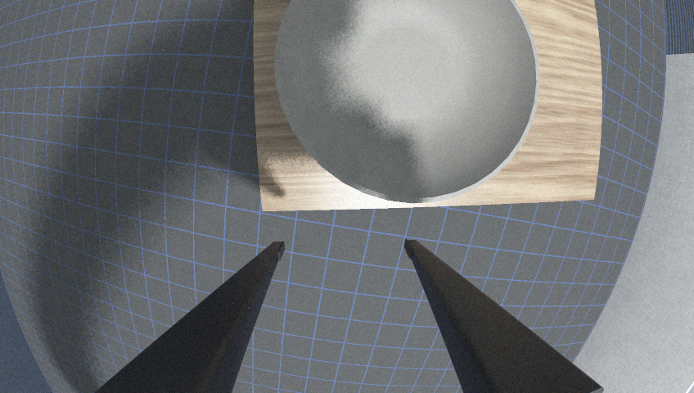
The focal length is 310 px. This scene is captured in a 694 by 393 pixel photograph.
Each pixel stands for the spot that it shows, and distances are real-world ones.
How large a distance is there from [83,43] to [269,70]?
0.186 m

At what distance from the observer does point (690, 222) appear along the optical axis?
25.7 centimetres

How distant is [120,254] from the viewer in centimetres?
22.3

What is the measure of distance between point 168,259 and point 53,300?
22.9cm

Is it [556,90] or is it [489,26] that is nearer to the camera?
[489,26]

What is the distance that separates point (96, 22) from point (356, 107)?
23.9 cm

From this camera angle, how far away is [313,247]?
0.726ft

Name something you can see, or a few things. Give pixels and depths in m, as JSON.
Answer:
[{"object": "bowl", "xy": [408, 91], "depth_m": 0.190}]

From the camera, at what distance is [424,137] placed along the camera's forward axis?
0.641 feet

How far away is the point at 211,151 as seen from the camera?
0.202 meters

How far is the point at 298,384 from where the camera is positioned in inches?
10.22

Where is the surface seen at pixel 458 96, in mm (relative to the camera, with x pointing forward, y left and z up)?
(190, -75, 68)

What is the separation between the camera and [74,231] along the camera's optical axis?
0.217 metres

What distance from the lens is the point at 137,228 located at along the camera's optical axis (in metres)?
0.216

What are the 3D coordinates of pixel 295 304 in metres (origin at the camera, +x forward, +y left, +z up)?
(0.234, 0.041, -0.087)

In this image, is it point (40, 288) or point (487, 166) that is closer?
point (487, 166)

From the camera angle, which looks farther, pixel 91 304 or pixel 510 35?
pixel 91 304

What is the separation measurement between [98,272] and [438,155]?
32.4 centimetres
